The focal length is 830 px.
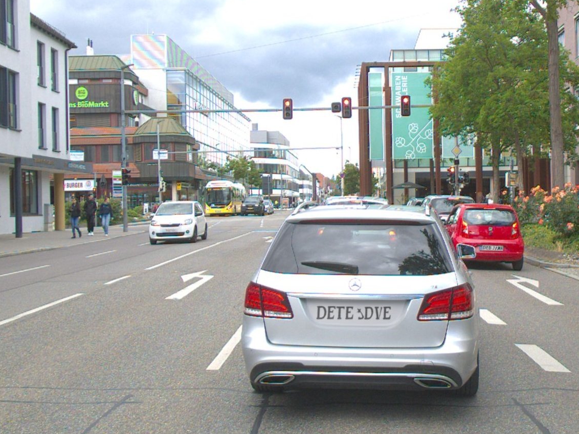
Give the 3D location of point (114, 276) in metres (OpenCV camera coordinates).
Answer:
(-3.45, 1.12, 16.83)

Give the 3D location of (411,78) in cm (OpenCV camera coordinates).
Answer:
(1078, -1166, 7236)

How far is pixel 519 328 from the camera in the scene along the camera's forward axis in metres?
9.83

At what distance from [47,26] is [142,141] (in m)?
32.5

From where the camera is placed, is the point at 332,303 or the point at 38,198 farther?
the point at 38,198

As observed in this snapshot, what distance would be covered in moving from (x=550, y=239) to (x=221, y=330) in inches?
602

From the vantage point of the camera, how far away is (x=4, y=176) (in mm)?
40844

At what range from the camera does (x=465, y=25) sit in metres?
36.8

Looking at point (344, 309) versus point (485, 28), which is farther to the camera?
point (485, 28)

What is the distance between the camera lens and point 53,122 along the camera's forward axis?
4728 centimetres

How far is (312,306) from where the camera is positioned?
5.69 meters

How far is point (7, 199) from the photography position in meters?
41.1

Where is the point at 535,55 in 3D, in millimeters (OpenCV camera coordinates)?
(9509, -5972, 31227)

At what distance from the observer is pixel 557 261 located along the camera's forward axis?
62.6 feet

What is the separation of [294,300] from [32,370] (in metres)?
3.00

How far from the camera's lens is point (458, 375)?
18.1 feet

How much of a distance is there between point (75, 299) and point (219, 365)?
18.9 feet

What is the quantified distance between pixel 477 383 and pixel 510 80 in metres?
27.3

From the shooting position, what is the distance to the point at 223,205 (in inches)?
3153

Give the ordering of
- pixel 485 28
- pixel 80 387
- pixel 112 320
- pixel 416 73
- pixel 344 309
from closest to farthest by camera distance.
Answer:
pixel 344 309
pixel 80 387
pixel 112 320
pixel 485 28
pixel 416 73

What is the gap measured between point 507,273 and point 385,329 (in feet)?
40.9

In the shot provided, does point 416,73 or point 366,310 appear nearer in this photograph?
point 366,310

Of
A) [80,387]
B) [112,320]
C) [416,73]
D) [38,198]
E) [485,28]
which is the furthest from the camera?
[416,73]
